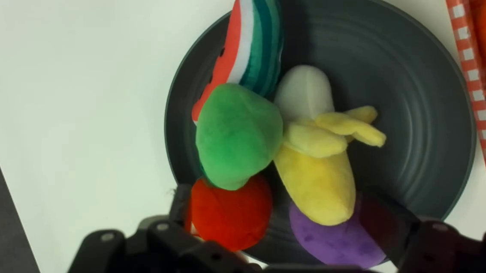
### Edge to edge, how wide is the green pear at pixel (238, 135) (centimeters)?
5.9 cm

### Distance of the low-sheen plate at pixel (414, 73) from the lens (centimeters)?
23.5 cm

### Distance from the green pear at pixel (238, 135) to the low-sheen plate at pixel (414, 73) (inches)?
5.7 in

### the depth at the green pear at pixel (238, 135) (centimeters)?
20.3 cm

